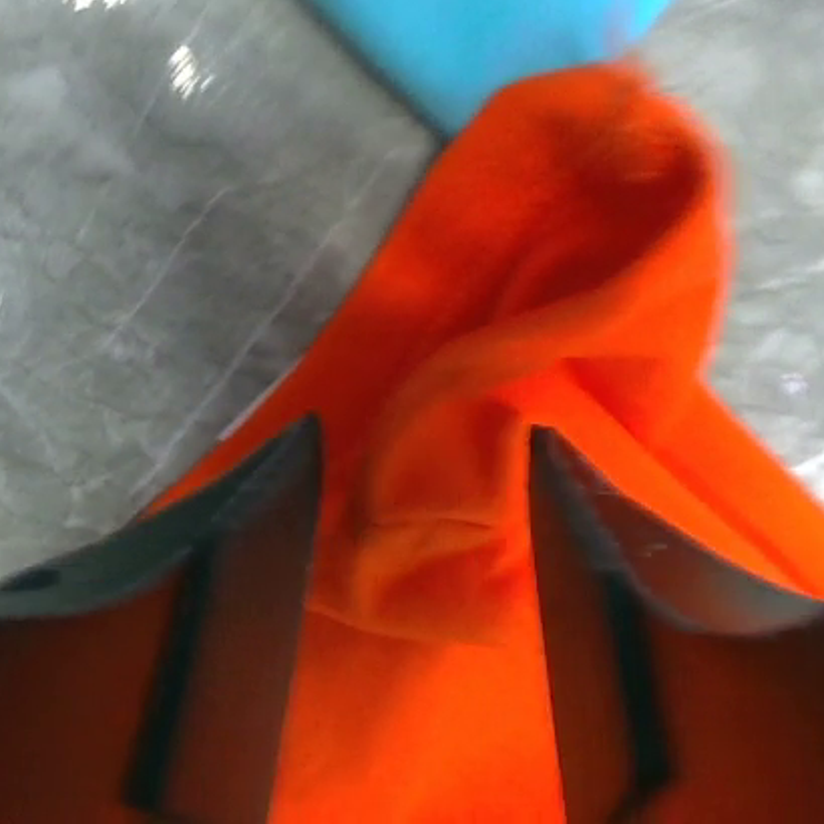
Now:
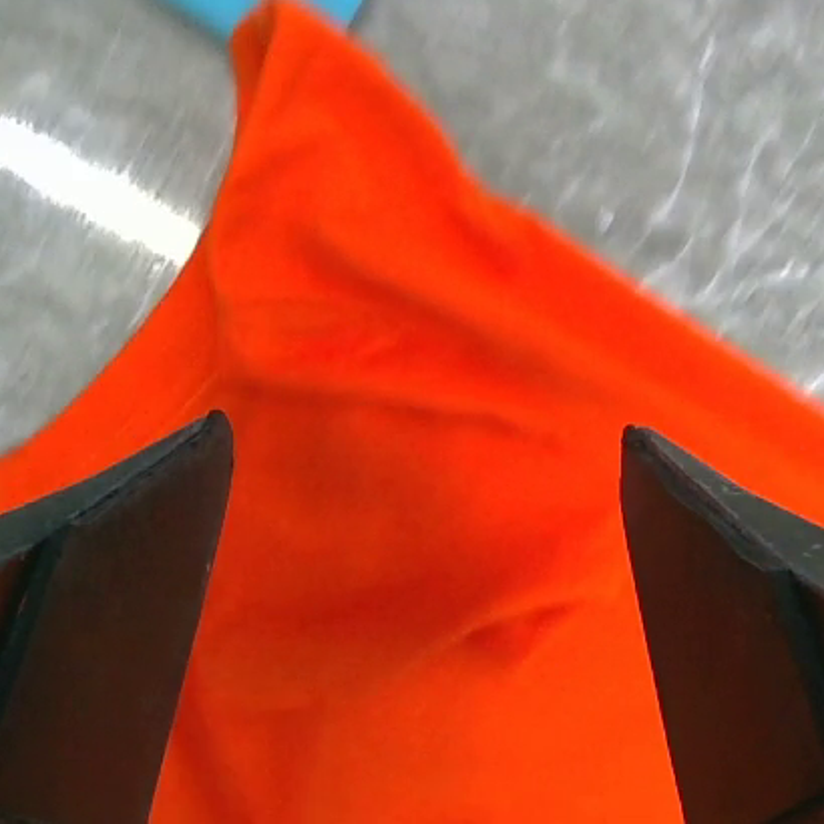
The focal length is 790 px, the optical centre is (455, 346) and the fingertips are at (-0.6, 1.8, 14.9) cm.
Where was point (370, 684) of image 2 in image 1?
out of view
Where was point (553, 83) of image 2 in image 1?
[797, 202]
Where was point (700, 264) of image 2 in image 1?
out of view
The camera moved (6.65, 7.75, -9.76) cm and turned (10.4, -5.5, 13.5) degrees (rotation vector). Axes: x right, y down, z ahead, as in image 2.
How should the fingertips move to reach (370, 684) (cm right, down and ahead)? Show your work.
In image 1: out of view, so can't triangulate
Estimated depth ≈ 28.3 cm
Right of the camera = (x - centre x) · depth / focal length = (370 - 455) · 28.3 / 790 = -3.0 cm
Down from the camera = (y - centre y) · depth / focal length = (684 - 346) · 28.3 / 790 = 12.1 cm
Offset = (right, down, depth) - fingertips = (-3.0, 12.1, 28.3) - (-0.6, 1.8, 14.9) = (-2.4, 10.3, 13.4) cm
Is that point where the fingertips would close? no
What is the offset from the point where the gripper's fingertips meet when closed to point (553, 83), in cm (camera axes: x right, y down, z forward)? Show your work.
In image 1: (797, 202)
Lens distortion: small
Corrected for the turn = (797, 202) rotated by (-10.4, 5.5, -13.5) degrees = (852, 257)
Parallax in x = 852 - 553 = 299 px
Pixels from centre = 852 - 455 = 397 px
Depth = (focal length · move right - pixels from centre · move ahead) / parallax = (790 · 6.65 - 397 · (-9.76)) / 299 = (5253.5 - (-3874.72)) / 299 = 9128.22 / 299 = 30.5 cm
Right of the camera = (x - centre x) · depth / focal length = (553 - 455) · 30.5 / 790 = 3.8 cm
Down from the camera = (y - centre y) · depth / focal length = (83 - 346) · 30.5 / 790 = -10.2 cm
Offset = (right, down, depth) - fingertips = (3.8, -10.2, 30.5) - (-0.6, 1.8, 14.9) = (4.4, -12.0, 15.6) cm
Is that point where the fingertips would close? no
